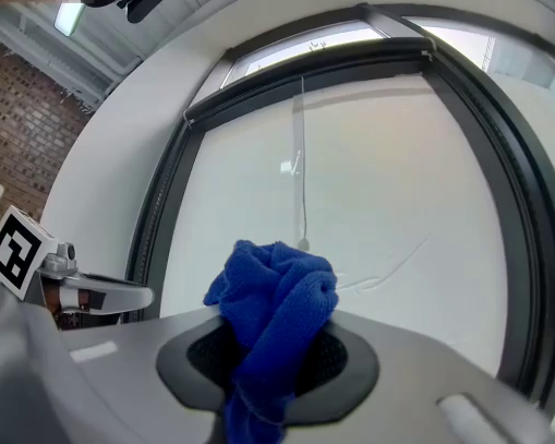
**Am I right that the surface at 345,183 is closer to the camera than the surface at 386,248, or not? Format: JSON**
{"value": false}

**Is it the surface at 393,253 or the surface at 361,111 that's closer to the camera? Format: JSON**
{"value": "surface at 393,253"}

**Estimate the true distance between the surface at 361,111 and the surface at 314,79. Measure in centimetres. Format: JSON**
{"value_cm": 16.4}

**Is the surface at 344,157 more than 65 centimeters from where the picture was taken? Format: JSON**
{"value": false}

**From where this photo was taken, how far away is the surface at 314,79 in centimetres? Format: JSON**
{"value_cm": 36.8}

